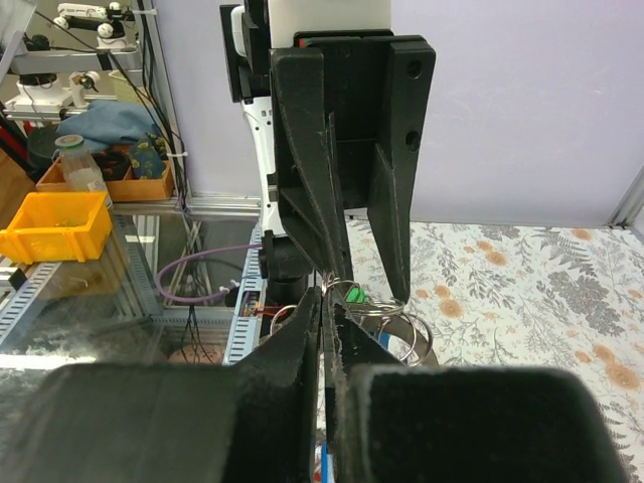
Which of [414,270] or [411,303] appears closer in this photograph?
[411,303]

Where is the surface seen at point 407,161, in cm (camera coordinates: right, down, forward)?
(3.9, -4.1, 19.0)

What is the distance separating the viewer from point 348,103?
19.3cm

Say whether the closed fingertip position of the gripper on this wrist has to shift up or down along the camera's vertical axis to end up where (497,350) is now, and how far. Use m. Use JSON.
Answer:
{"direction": "down", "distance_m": 0.145}

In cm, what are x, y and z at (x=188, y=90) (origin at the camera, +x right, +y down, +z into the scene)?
(-25.9, -29.6, 74.2)

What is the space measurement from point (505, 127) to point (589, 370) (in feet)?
1.56

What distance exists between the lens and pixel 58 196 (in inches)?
28.91

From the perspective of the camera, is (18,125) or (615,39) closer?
(615,39)

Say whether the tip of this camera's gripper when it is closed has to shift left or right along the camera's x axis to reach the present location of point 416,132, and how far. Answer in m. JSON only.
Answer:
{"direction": "right", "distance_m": 0.044}

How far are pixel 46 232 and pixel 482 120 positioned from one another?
2.708ft

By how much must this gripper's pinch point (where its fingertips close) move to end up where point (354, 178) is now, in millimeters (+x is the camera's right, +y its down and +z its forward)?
(17, -57, 74)

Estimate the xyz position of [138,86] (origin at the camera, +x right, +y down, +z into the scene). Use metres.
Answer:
(-0.341, -0.292, 0.711)

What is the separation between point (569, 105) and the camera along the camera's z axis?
0.76 metres

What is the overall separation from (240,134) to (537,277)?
64.5 centimetres

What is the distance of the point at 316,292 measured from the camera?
0.14 meters

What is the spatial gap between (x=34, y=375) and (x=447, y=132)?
0.81 meters

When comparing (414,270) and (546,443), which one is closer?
(546,443)

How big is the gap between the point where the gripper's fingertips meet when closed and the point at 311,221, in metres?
0.07

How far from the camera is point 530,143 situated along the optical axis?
0.81 m

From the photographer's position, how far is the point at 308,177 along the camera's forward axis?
181 millimetres

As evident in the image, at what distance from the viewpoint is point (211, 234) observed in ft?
2.70

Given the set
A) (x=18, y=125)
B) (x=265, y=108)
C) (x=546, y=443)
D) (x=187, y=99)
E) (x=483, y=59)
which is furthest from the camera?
(x=18, y=125)

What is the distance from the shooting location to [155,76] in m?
0.71

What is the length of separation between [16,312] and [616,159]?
46.26 inches

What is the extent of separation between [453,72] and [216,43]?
43.0 cm

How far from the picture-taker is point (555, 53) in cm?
69.9

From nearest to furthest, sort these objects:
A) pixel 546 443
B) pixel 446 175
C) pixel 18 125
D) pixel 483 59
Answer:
pixel 546 443 → pixel 483 59 → pixel 446 175 → pixel 18 125
